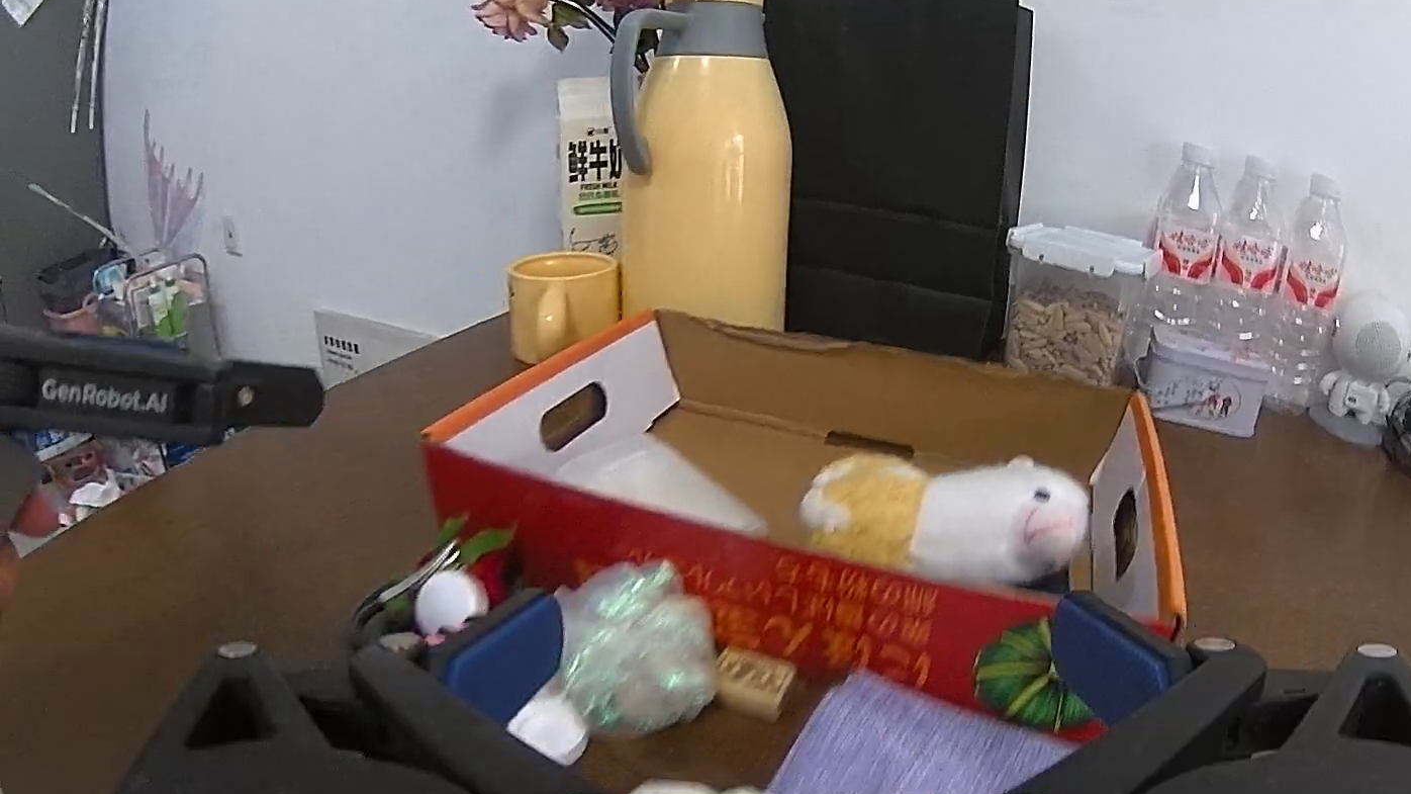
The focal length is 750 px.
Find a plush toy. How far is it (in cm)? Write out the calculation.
Pixel: (1013, 521)
Opposite edges: (800, 516), (1087, 522)
Size in pixels = sqrt((1087 - 800)**2 + (522 - 516)**2) = 287 px
Physical size ~ 11.6 cm
Distance = focal length * physical size / size in pixels = 750 * 11.6 / 287 = 30.3 cm
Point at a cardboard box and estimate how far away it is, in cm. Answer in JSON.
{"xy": [755, 407], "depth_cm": 51.8}
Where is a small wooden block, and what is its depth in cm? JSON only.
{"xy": [755, 681], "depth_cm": 28.4}
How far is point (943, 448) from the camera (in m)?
0.485
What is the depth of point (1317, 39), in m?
0.516
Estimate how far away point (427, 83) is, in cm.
93.6
